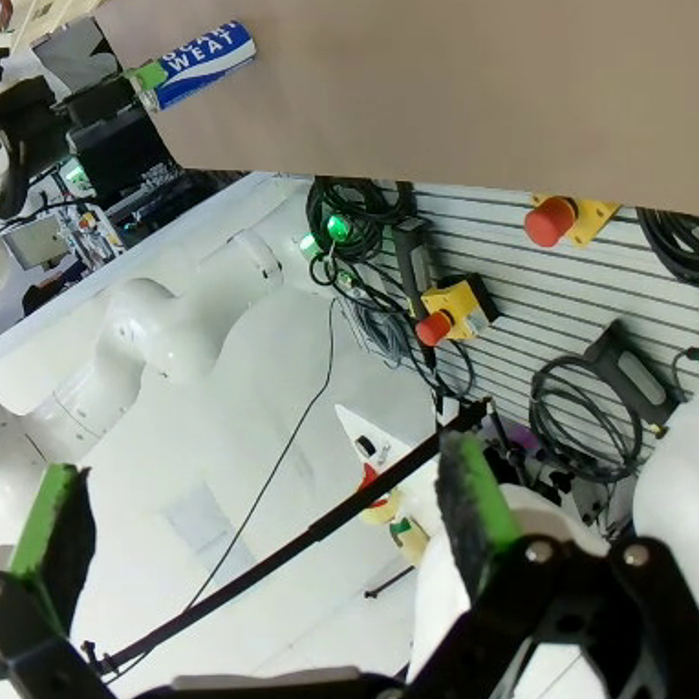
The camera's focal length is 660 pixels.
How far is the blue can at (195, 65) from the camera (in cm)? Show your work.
True size ≈ 5.3 cm
Edge pixels: (183, 43), (206, 85)
Apparent size = √((206 − 183)² + (85 − 43)²) = 48 px
Distance from the camera = focal length × true size / apparent size = 660 × 5.3 / 48 = 72.9 cm
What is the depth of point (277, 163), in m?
0.831
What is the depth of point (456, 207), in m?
0.814
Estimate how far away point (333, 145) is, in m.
0.694
